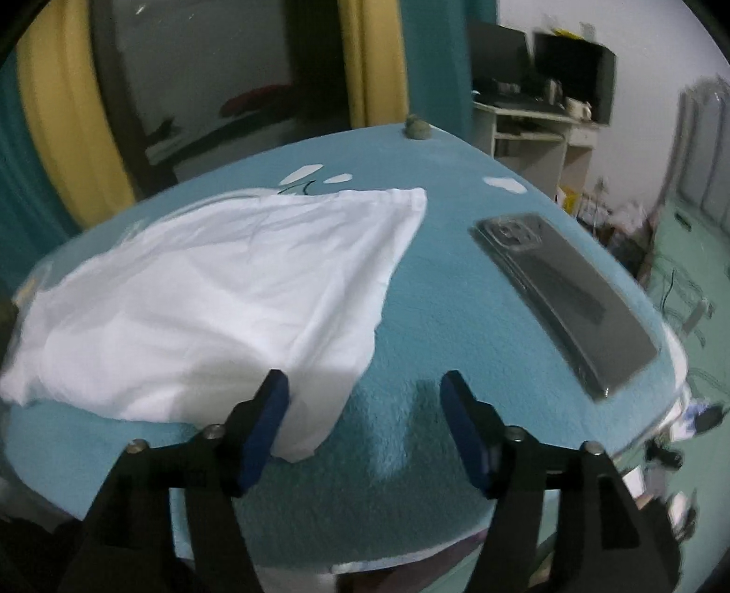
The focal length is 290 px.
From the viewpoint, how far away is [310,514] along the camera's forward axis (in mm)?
92

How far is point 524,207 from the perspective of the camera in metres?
0.232

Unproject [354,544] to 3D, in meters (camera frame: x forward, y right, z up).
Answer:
(0.082, -0.004, -0.097)

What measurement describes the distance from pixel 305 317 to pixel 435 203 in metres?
0.164

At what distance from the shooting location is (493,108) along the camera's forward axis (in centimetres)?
70.5

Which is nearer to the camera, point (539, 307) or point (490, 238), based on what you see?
point (539, 307)

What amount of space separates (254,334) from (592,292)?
0.705 ft

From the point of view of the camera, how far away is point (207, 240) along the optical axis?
24.9cm

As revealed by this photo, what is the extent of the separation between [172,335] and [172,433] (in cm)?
6.8

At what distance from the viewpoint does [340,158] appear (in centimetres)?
36.7

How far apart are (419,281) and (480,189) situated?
0.154 metres

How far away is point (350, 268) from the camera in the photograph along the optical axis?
188 mm

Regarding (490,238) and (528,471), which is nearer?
(528,471)

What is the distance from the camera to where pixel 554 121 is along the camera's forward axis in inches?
31.67

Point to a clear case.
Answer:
[564, 292]

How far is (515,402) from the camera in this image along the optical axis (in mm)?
117

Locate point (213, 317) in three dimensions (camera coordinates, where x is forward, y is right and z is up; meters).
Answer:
(0.165, -0.096, -0.013)

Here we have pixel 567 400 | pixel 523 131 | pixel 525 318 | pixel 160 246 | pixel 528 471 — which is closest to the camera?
pixel 528 471
